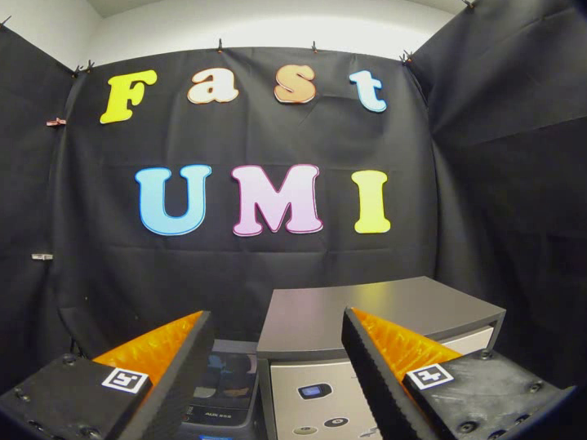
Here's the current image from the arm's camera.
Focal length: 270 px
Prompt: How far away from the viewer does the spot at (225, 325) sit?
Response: About 38.6 in.

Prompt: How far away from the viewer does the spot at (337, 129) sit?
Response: About 43.1 in.

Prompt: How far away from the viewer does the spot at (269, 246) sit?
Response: About 40.8 in.

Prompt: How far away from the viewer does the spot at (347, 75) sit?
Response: About 43.7 in.

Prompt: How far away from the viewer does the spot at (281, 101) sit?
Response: About 42.4 in.

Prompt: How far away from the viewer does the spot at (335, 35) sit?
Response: About 44.6 in.

